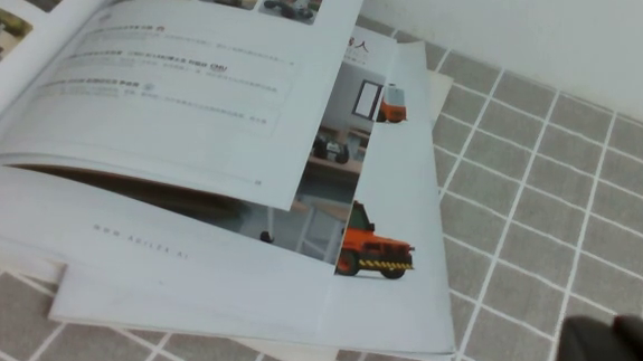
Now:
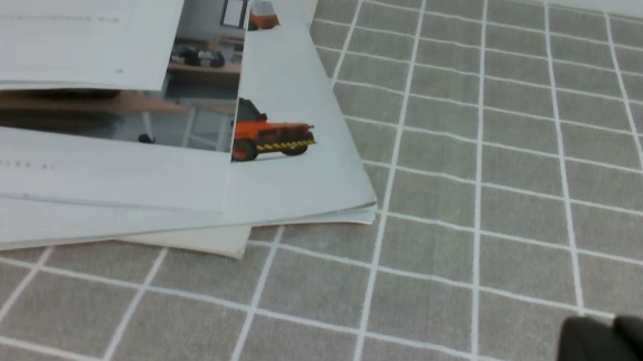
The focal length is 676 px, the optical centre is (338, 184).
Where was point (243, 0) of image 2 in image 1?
[378, 86]
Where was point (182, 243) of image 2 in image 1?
[277, 353]
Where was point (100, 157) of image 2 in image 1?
[225, 250]
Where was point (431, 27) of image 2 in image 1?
[550, 142]
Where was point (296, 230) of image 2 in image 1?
[377, 359]
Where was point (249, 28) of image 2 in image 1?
[378, 119]
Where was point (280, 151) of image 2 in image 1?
[379, 270]
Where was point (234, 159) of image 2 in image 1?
[337, 271]
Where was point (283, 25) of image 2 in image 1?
[409, 120]
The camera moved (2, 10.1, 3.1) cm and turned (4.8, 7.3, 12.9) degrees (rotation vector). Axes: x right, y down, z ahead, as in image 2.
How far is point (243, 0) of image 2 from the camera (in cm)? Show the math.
In image 1: (378, 86)
Lens distortion: small
Corrected for the turn = (378, 86) rotated by (-4.8, -7.3, -12.9) degrees = (276, 146)
Shift in y = 146 - 0 = 146 px
Pixels from centre = 146 - 184 = -38 px
Depth = (focal length × move down - pixels from centre × move ahead) / shift = (676 × 10.1 - (-38) × 3.1) / 146 = (6827.6 - (-117.8)) / 146 = 6945.4 / 146 = 47.6 cm
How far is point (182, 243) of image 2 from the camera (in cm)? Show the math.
In image 1: (277, 353)
Lens distortion: small
Corrected for the turn = (277, 353) rotated by (-4.8, -7.3, -12.9) degrees = (235, 437)
Shift in y = 437 - 243 = 194 px
Pixels from centre = 437 - 184 = 253 px
Depth = (focal length × move down - pixels from centre × move ahead) / shift = (676 × 10.1 - 253 × 3.1) / 194 = (6827.6 - 784.3) / 194 = 6043.3 / 194 = 31.2 cm
